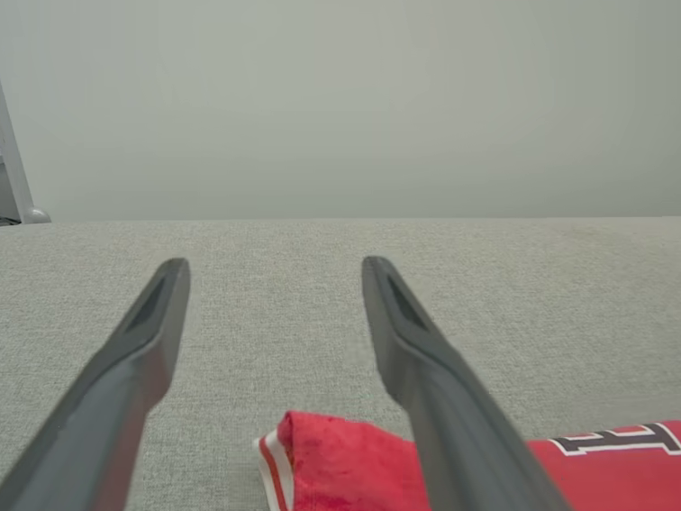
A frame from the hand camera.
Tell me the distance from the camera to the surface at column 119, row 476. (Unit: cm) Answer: Approx. 6.3cm.
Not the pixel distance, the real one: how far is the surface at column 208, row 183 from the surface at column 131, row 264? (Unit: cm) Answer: Approx. 34.0cm.
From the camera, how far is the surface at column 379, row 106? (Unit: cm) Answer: Approx. 64.3cm.
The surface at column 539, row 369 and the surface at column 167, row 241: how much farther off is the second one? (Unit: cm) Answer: Approx. 9.3cm.
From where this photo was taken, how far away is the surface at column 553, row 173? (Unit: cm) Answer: Approx. 73.9cm.
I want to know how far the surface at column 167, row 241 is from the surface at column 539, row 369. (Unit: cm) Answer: Approx. 31.4cm.
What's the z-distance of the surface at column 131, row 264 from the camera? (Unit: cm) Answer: Approx. 35.6cm.
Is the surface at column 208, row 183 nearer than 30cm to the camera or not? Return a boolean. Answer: False
